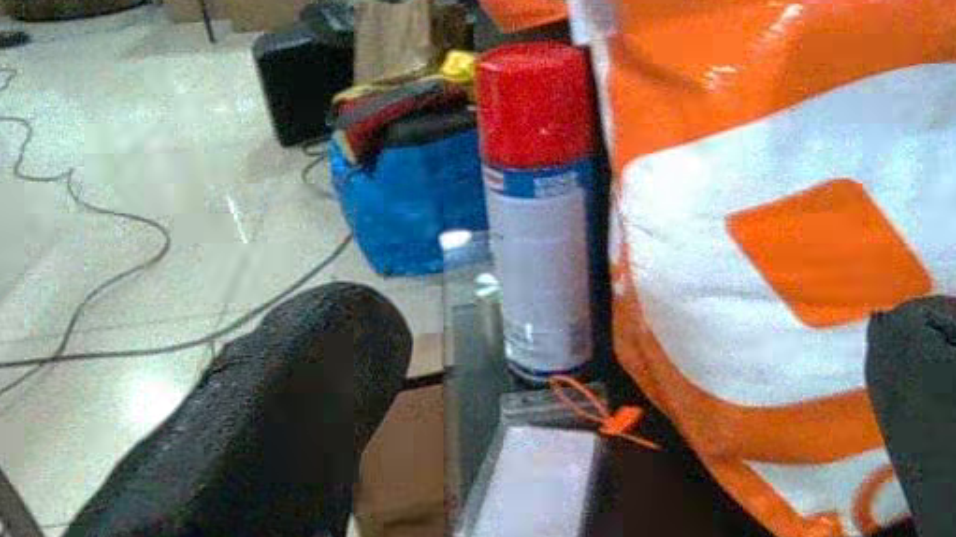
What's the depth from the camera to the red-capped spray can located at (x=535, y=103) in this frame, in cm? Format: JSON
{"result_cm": 36.6}
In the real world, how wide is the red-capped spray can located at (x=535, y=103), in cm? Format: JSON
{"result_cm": 5.4}
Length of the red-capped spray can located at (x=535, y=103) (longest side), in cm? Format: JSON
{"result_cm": 18.5}
